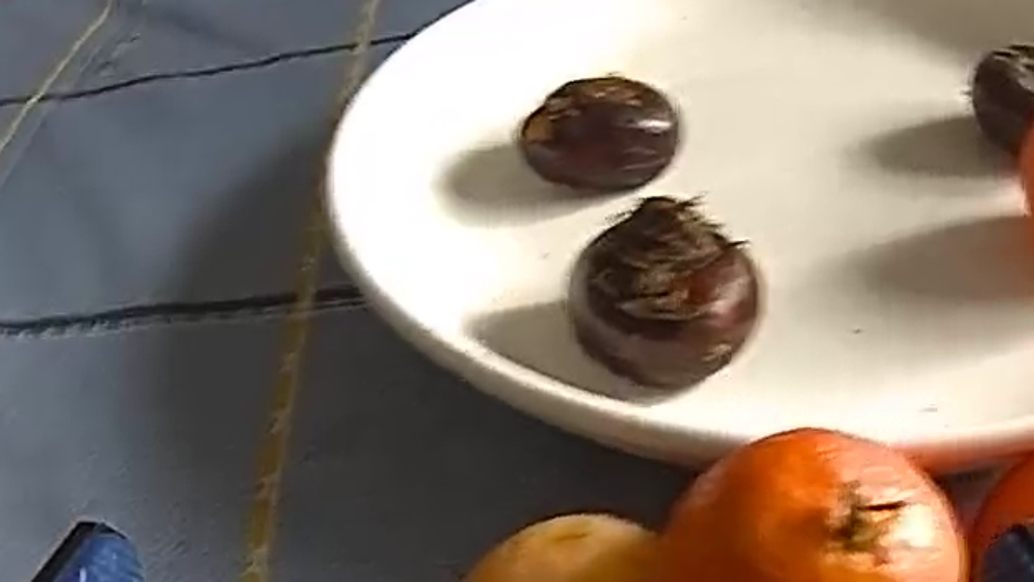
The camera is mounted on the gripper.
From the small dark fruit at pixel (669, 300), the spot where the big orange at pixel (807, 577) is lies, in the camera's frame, 1.0 cm to the right, 3.2 cm down and 8.0 cm back.
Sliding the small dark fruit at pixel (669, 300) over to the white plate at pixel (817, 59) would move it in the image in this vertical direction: up.
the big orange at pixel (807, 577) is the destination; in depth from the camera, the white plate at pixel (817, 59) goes closer
